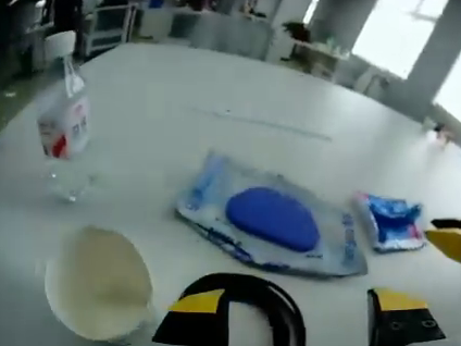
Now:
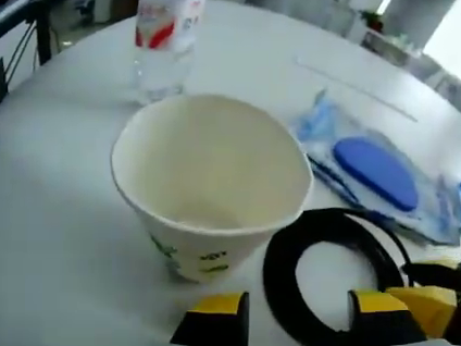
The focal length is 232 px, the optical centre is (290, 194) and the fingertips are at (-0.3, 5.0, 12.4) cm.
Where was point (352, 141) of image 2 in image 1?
[245, 194]
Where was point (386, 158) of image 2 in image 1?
[281, 200]
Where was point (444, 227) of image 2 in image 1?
[348, 258]
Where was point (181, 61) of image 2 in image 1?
[84, 156]
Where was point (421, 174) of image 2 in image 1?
[325, 205]
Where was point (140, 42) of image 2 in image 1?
[47, 151]
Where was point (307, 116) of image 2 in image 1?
[196, 182]
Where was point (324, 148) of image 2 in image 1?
[215, 211]
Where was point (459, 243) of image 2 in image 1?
[367, 270]
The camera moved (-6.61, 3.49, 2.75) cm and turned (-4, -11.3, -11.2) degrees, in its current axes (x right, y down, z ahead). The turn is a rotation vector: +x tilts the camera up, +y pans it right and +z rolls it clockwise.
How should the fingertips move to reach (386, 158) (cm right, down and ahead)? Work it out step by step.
Match in image 1: (281, 200)
Lens distortion: too large to triangulate
Estimated depth ≈ 24.9 cm
Right of the camera ≈ 11.0 cm
Down from the camera ≈ -4.2 cm
From the fingertips = (right, down, depth) - fingertips = (11.0, -4.2, 24.9) - (-0.3, 5.0, 12.4) = (11.3, -9.2, 12.5) cm
Is that point where the fingertips would close? no
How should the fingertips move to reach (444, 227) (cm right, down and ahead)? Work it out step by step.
Match in image 1: (348, 258)
Lens distortion: too large to triangulate
Estimated depth ≈ 20.8 cm
Right of the camera ≈ 16.5 cm
Down from the camera ≈ 3.6 cm
From the fingertips = (right, down, depth) - fingertips = (16.5, 3.6, 20.8) - (-0.3, 5.0, 12.4) = (16.8, -1.4, 8.4) cm
Is that point where the fingertips would close? no
